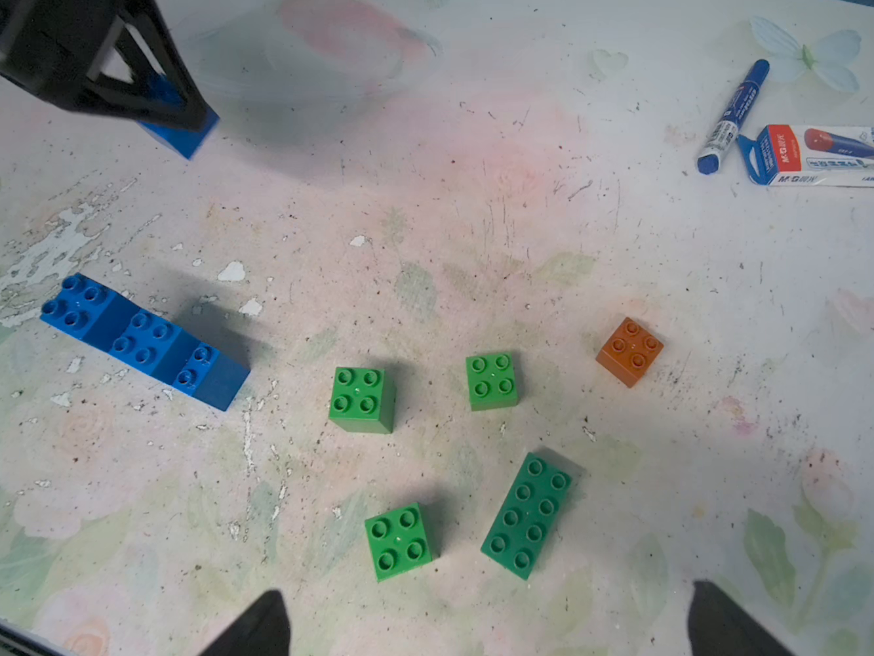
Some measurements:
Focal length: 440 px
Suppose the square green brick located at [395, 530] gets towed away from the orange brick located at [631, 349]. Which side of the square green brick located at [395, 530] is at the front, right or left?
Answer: left
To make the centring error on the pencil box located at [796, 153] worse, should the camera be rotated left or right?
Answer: left
